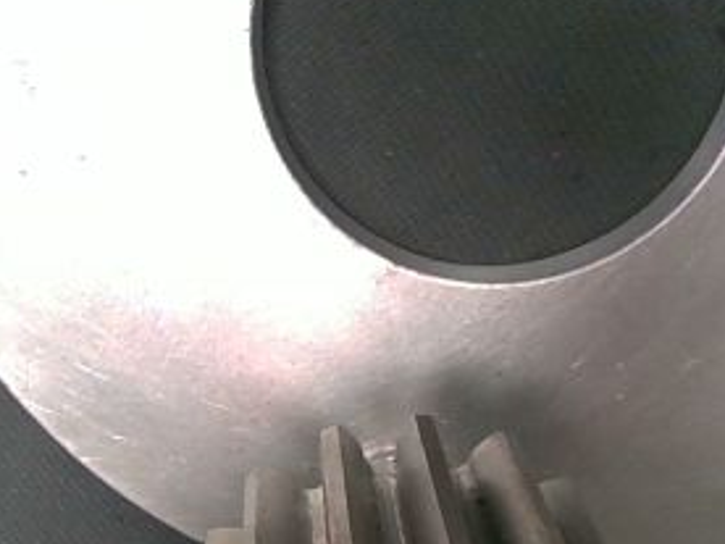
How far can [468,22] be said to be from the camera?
11.5 cm

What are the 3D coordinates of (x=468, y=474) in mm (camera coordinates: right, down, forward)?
(10, 19, 94)

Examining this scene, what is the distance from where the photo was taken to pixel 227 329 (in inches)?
4.68

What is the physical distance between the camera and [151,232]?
11.6 cm

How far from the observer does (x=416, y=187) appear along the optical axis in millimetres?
120

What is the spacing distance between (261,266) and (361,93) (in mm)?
23

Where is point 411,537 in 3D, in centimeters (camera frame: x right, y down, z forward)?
(0.4, 2.2, 8.2)

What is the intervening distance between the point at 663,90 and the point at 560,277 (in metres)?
0.023

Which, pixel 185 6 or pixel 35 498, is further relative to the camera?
pixel 35 498

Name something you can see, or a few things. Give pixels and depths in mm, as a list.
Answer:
- silver disc [101,253]: 116 mm

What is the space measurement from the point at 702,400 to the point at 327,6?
0.063 metres

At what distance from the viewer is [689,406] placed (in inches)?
4.73

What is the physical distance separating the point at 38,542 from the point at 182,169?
60 millimetres

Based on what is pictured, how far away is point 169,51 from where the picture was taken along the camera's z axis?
0.361 feet

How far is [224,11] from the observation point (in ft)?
0.357

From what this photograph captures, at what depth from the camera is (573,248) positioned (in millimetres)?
121
